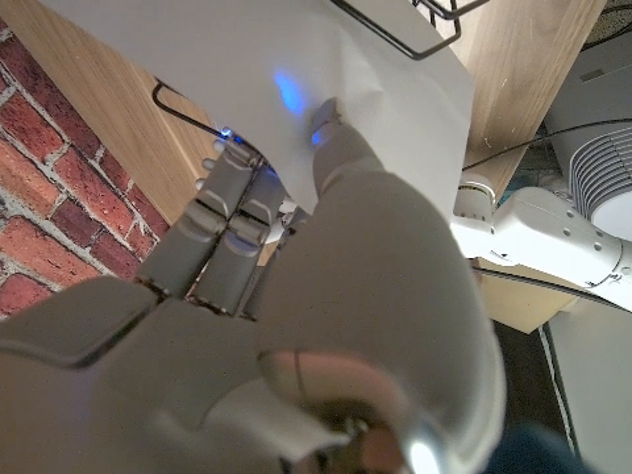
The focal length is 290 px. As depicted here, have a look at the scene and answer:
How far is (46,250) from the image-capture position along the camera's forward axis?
453mm

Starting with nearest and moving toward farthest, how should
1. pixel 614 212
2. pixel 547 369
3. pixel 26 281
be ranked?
pixel 26 281
pixel 614 212
pixel 547 369

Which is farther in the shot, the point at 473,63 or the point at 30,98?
the point at 30,98

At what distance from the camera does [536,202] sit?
0.347 m

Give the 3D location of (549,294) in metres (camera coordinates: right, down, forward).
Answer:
(1.118, 0.258, 1.490)

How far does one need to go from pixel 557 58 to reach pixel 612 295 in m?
0.247

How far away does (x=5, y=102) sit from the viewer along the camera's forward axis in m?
0.392

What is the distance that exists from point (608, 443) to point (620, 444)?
47 millimetres

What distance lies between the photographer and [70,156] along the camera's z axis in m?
0.484

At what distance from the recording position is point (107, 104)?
0.475 m

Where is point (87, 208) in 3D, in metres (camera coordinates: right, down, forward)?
(-0.431, -0.049, 0.521)

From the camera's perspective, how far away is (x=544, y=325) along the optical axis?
1.730 meters

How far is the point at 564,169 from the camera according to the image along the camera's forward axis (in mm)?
1048

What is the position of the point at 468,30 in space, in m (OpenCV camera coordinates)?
(0.160, -0.202, 0.332)

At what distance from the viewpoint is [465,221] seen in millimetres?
342

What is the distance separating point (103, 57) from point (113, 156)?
212 mm

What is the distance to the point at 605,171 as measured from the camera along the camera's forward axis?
2.823ft

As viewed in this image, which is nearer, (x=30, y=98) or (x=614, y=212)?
(x=30, y=98)

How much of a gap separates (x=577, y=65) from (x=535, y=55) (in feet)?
3.380

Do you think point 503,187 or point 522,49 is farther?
point 503,187

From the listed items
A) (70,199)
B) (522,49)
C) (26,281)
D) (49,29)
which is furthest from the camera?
(70,199)

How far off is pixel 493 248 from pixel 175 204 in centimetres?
62.9

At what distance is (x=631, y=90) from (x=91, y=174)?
4.714ft
